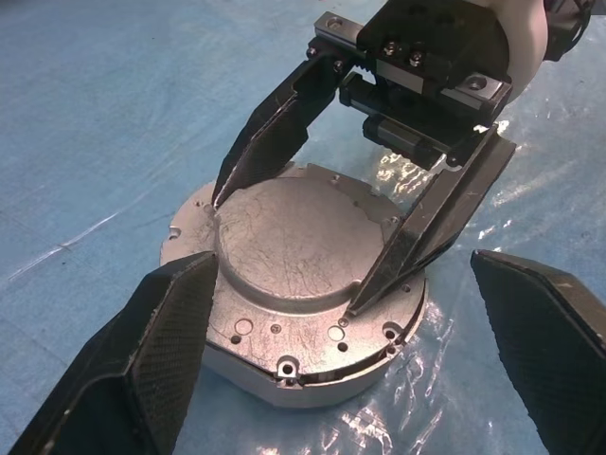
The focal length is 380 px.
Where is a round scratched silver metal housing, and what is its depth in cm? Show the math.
Pixel: (295, 239)
Edges: (258, 184), (349, 396)
Size in the image = √((349 − 258)² + (396 − 184)²) = 231 px
Physical size ≈ 8.0 cm
Distance = focal length × physical size / size in the image = 380 × 8.0 / 231 = 13.2 cm
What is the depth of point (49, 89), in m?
0.256
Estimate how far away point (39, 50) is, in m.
0.289
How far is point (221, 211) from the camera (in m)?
0.134
